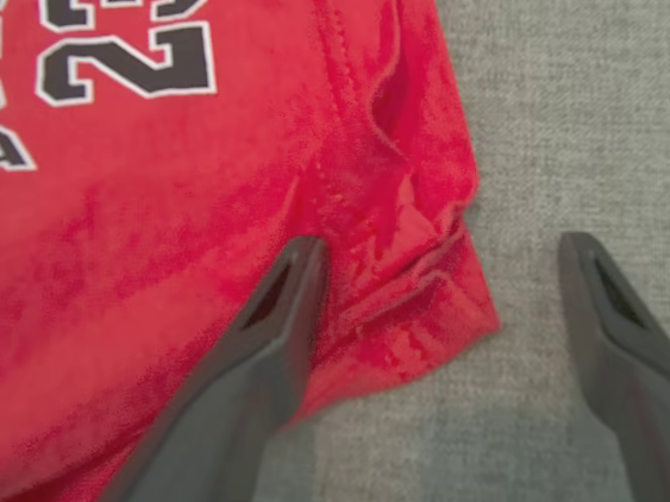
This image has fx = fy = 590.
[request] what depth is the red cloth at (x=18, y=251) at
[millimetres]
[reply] 102
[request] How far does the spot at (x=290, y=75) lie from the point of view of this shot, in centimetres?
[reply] 11.1
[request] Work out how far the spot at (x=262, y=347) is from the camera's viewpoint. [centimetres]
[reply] 8.2
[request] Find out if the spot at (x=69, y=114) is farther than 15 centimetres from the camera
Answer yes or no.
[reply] No.
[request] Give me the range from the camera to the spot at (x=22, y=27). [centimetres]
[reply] 11.8
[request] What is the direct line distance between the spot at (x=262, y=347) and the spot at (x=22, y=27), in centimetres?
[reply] 8.3
